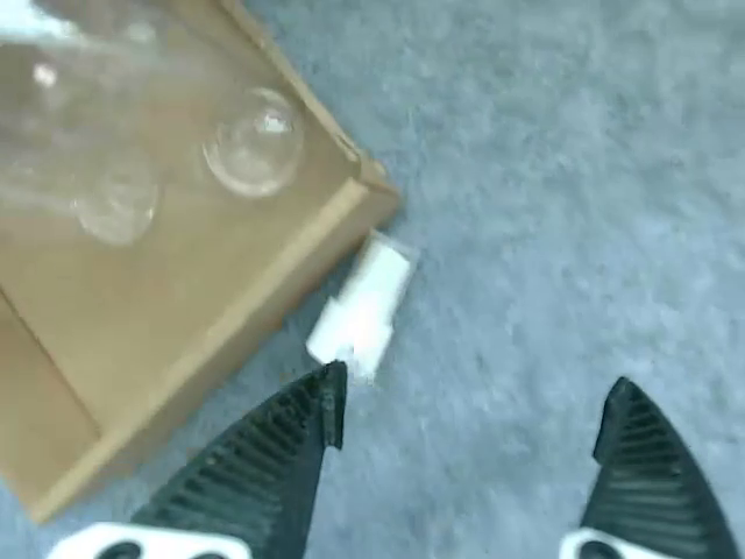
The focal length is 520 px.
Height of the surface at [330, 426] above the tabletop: 2.4 inches
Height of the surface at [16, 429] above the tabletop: 1.3 inches
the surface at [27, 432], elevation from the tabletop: 1.2 inches
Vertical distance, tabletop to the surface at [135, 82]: 0.0 inches
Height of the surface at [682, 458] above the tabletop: 2.3 inches
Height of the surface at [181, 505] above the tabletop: 3.8 inches
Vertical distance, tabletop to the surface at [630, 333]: 0.0 inches
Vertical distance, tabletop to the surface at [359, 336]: 0.8 inches
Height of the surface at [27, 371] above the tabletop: 0.7 inches
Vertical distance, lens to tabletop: 6.4 inches
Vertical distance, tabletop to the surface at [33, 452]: 1.3 inches
